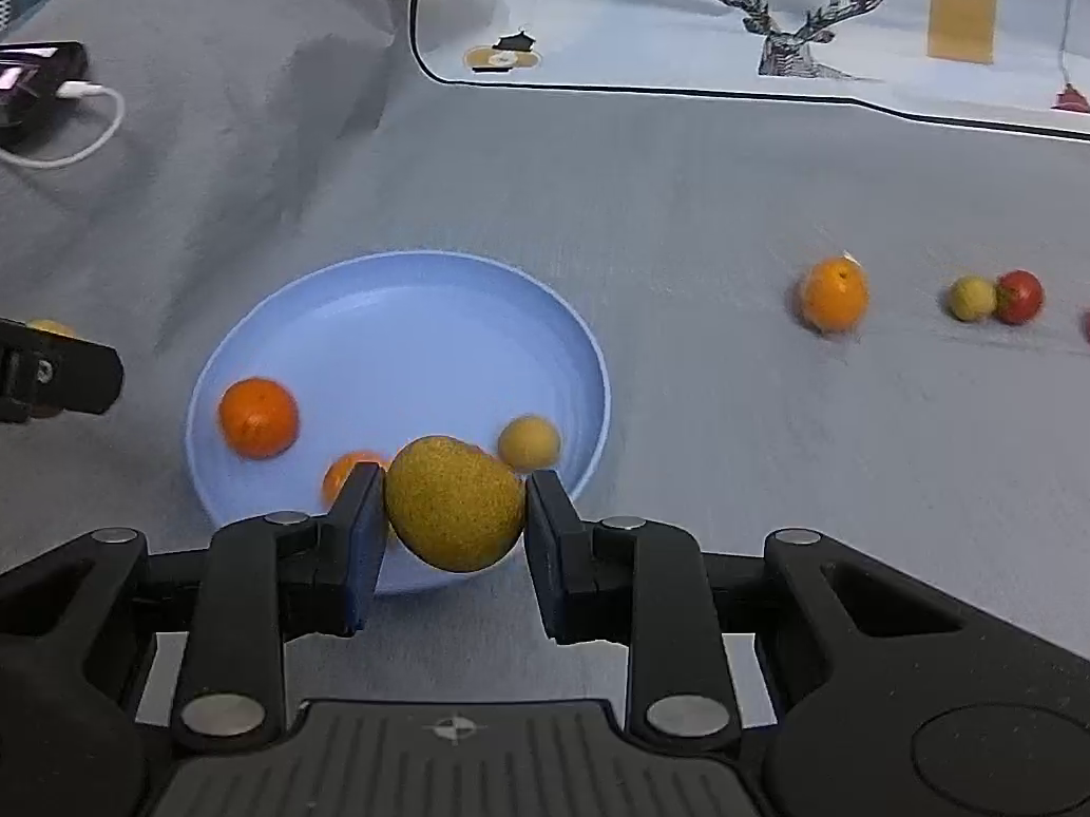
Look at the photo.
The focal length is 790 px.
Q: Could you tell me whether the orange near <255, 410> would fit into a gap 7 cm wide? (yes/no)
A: Yes.
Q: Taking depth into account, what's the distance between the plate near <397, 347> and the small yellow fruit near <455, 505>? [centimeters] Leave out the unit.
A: 27.6
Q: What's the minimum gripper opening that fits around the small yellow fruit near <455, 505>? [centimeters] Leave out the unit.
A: 2.5
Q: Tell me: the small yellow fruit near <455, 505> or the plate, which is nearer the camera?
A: small yellow fruit
